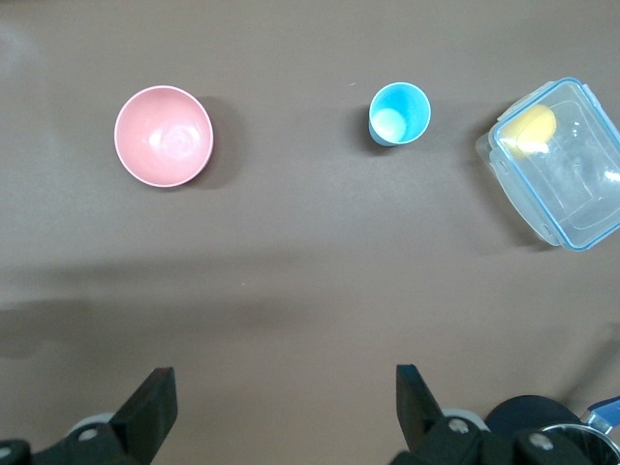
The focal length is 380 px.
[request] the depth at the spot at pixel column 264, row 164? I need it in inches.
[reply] ~21.8 inches
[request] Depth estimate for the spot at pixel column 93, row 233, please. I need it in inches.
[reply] ~22.3 inches
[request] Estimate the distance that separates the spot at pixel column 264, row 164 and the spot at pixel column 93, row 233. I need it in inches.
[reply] ~11.1 inches
